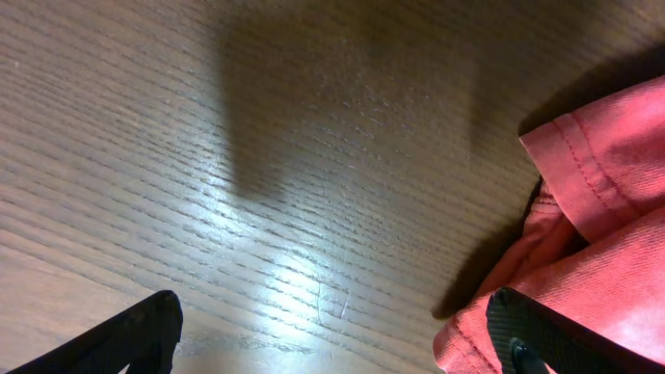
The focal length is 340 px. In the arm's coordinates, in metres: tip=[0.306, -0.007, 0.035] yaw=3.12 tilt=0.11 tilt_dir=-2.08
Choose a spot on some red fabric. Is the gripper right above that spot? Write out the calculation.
Red fabric: pixel (596, 150)
Where the gripper would land: (327, 228)
Gap right in the picture ≈ 0.094 m
Gap up in the picture ≈ 0.036 m
Picture right, in the arm's axes = (cos(yaw), sin(yaw)) = (cos(3.12), sin(3.12)) = (-1.000, 0.022)
Picture up, in the arm's axes = (-sin(yaw), cos(yaw)) = (-0.022, -1.000)
Move = gap right × picture right + gap up × picture up = 0.094 × (-1.000, 0.022) + 0.036 × (-0.022, -1.000) = (-0.095, -0.034) m
New position = tip + move = (0.306, -0.007) + (-0.095, -0.034) = (0.211, -0.041) m
Length of the move = √((-0.095)² + (-0.034)²) = 0.101 m
Lined up (within 0.02 m)? 0.101 ≥ 0.02, so no
